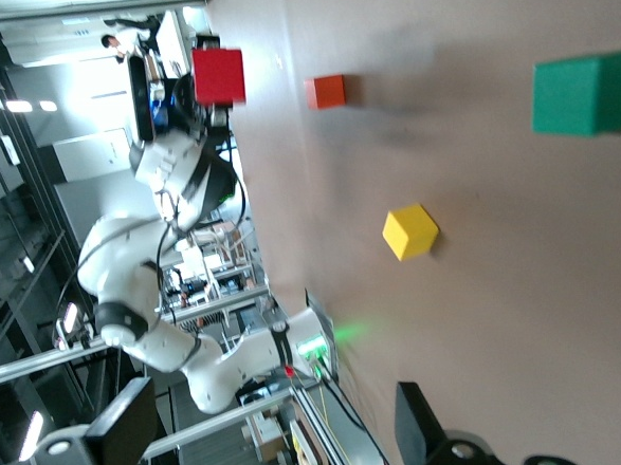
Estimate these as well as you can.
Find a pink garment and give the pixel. I'd need a view that shows the pink garment, and this one doesn't.
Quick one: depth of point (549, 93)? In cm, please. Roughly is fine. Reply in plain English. Depth: 29 cm.
